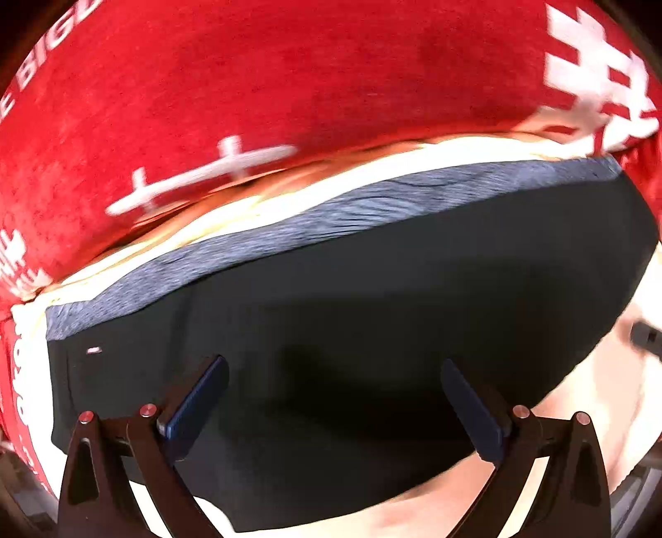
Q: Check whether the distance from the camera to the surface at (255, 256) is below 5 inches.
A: No.
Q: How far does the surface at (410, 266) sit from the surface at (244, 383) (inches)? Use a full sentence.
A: In the real scene, the surface at (244, 383) and the surface at (410, 266) are separated by 5.7 inches, point to point.
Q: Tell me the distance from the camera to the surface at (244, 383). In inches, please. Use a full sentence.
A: Relative to the camera, the surface at (244, 383) sits at a depth of 6.5 inches.
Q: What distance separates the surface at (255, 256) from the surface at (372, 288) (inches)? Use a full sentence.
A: As the crow flies, the surface at (255, 256) to the surface at (372, 288) is 3.5 inches.
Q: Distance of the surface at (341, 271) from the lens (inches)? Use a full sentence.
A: Seen from the camera, the surface at (341, 271) lies at a depth of 7.1 inches.
